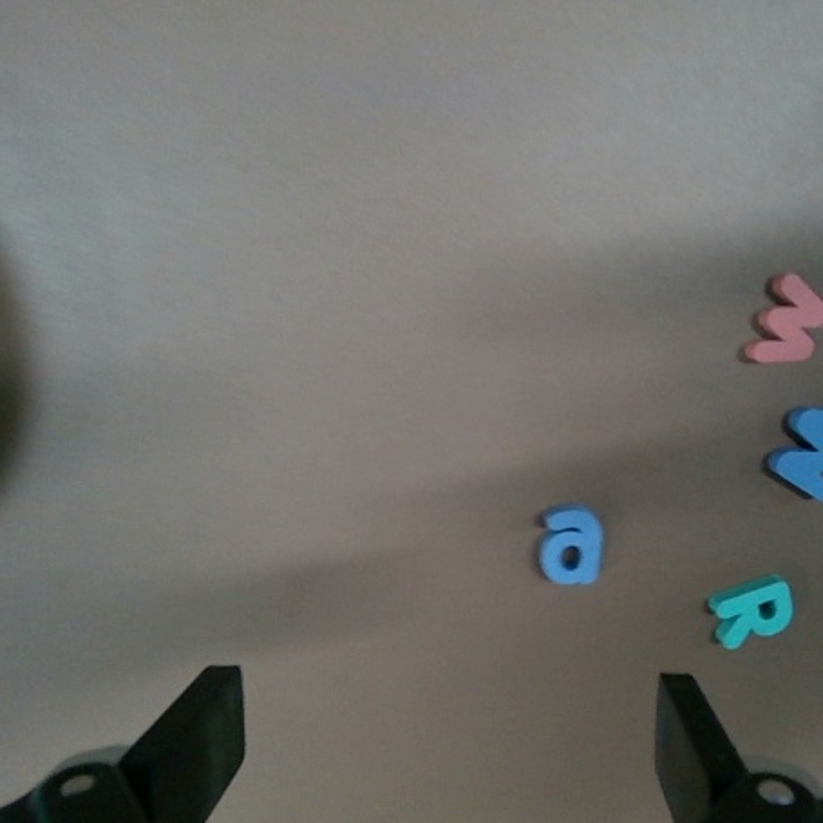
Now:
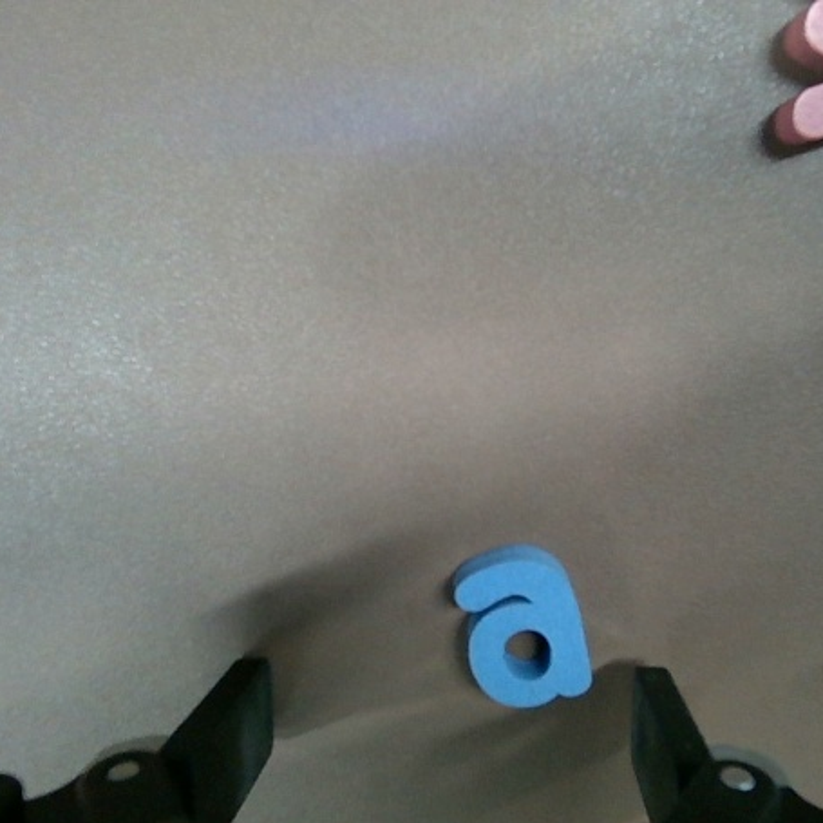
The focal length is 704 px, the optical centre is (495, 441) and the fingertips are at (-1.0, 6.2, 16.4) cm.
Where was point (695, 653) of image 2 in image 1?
[643, 579]
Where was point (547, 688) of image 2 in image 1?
[574, 577]
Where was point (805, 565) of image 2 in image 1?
[703, 549]
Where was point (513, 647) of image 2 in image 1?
[565, 553]
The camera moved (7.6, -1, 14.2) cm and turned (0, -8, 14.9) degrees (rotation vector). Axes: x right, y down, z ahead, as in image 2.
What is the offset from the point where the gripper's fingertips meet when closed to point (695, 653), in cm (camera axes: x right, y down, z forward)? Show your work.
Same point in image 1: (643, 579)
Lens distortion: small
Without the rotation = (643, 579) rotated by (0, 8, -14.9) degrees = (781, 527)
Shift in y = 527 − 653 = -126 px
Pixels from centre = 527 − 441 = 86 px
Depth = (focal length × move down − pixels from centre × move ahead) ÷ shift = (704 × (-1) − 86 × 14.2) ÷ (-126) = (-704 − 1221.2) ÷ (-126) = -1925.2 ÷ (-126) = 15.3 cm
Right of the camera = (x − centre x) × depth ÷ focal length = (695 − 495) × 15.3 ÷ 704 = 4.3 cm
Down from the camera = (y − centre y) × depth ÷ focal length = (653 − 441) × 15.3 ÷ 704 = 4.6 cm
From the fingertips = (right, down, depth) − fingertips = (4.3, 4.6, 15.3) − (-1.0, 6.2, 16.4) = (5.3, -1.6, -1.1) cm
Between the fingers? no
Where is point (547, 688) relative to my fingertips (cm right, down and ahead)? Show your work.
Same point in image 1: (574, 577)
Lens distortion: small
Without the rotation = (574, 577) rotated by (0, 8, -14.9) degrees = (708, 542)
Shift in x = 708 − 547 = 161 px
Pixels from centre = 708 − 495 = 213 px
Depth = (focal length × move right − pixels from centre × move ahead) ÷ shift = (704 × 7.6 − 213 × 14.2) ÷ 161 = (5350.4 − 3024.6) ÷ 161 = 2325.8 ÷ 161 = 14.4 cm
Right of the camera = (x − centre x) × depth ÷ focal length = (547 − 495) × 14.4 ÷ 704 = 1.1 cm
Down from the camera = (y − centre y) × depth ÷ focal length = (688 − 441) × 14.4 ÷ 704 = 5.1 cm
From the fingertips = (right, down, depth) − fingertips = (1.1, 5.1, 14.4) − (-1.0, 6.2, 16.4) = (2.1, -1.1, -2.0) cm
Between the fingers? maybe
